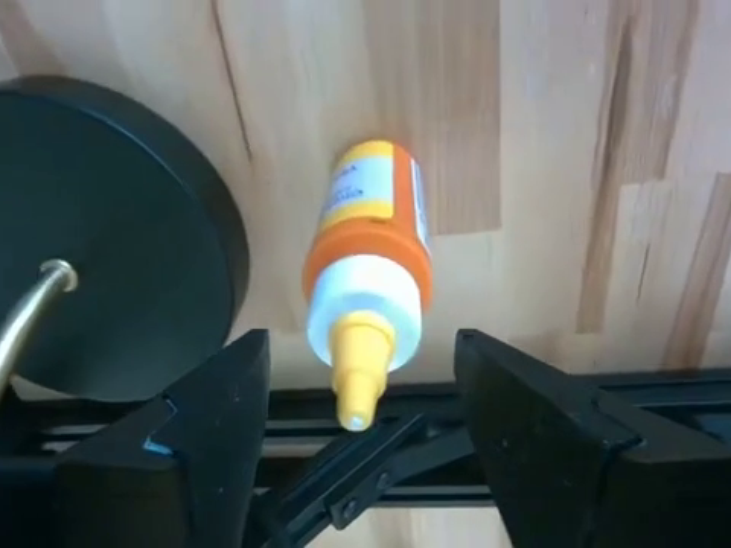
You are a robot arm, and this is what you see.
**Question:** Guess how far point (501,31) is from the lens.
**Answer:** Around 0.162 m.

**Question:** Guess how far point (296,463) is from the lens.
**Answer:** Around 0.260 m.

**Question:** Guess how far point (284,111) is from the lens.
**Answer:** Around 0.181 m.

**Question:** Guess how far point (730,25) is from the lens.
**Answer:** Around 0.160 m.

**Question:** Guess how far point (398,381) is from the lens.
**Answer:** Around 0.249 m.

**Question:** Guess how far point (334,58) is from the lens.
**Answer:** Around 0.170 m.

